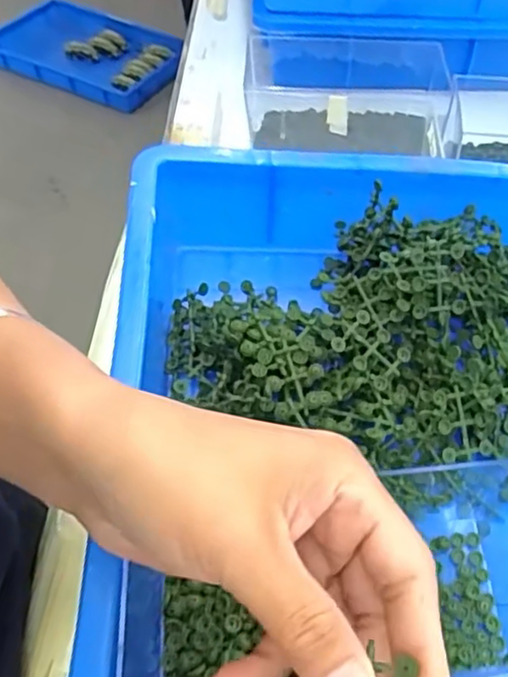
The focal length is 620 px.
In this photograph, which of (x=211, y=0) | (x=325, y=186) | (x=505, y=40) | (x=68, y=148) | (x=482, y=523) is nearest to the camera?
(x=482, y=523)

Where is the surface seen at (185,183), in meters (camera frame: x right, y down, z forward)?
(-0.039, -0.095, 0.407)

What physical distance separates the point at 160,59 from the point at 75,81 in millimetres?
250

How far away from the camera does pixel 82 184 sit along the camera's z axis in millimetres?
1902

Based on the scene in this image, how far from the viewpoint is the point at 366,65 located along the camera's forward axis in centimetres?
66.9

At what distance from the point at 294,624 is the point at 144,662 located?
147 mm

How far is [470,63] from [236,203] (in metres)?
0.359

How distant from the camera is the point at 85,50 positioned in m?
2.012

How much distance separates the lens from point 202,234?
0.438 meters

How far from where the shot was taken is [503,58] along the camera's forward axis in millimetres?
611

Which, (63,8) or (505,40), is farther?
(63,8)

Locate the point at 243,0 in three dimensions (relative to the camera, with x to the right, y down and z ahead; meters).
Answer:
(-0.006, -0.407, 0.795)

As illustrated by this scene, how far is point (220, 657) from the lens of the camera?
285 mm

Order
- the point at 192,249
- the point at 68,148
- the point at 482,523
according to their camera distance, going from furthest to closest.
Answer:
1. the point at 68,148
2. the point at 192,249
3. the point at 482,523

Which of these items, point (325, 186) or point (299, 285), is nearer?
point (325, 186)

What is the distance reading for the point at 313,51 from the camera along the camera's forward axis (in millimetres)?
649

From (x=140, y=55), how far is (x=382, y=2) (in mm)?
1569

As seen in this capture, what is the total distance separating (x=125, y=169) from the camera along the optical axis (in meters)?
1.843

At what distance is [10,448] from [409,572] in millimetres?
151

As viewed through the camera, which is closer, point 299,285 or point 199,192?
point 199,192

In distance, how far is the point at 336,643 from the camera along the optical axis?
0.582 feet

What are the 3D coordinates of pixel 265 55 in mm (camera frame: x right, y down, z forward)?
(18, -296, 683)

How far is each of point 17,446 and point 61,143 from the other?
183.1 cm
